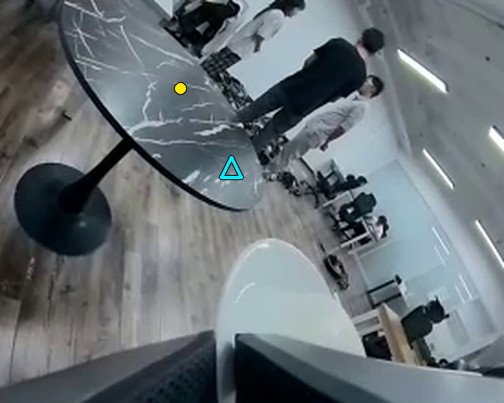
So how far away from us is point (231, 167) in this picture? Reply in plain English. The distance from the camera to point (231, 167) is 0.78 m.
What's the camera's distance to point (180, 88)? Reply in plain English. The z-distance from the camera to point (180, 88) is 0.76 m.
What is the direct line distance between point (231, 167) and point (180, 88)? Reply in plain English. A string stretched from point (231, 167) to point (180, 88) would measure 0.28 m.
